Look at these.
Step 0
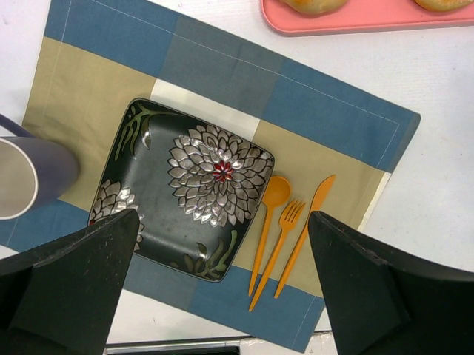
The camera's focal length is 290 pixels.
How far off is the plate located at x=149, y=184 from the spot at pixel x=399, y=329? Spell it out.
three hundred forty millimetres
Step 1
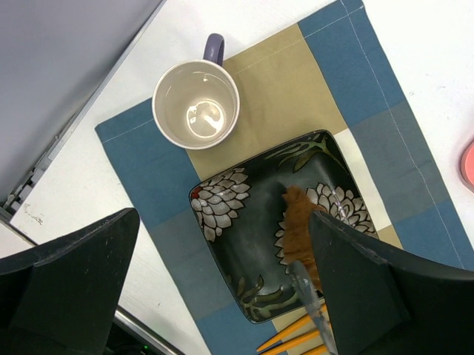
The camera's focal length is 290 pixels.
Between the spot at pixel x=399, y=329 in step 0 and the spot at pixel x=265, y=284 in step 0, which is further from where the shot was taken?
the spot at pixel x=265, y=284 in step 0
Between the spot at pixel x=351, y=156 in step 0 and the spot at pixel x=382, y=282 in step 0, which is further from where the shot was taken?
the spot at pixel x=351, y=156 in step 0
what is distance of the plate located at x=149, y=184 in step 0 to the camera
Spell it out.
three hundred seventy-four millimetres
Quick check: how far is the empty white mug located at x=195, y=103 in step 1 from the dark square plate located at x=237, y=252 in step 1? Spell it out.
one hundred ninety millimetres
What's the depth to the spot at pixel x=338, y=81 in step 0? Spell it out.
three hundred fifty-five millimetres
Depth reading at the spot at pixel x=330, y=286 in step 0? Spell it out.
one hundred nineteen millimetres
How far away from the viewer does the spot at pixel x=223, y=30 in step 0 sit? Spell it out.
three hundred forty-five millimetres
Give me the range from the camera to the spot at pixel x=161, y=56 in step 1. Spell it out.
three hundred sixty millimetres
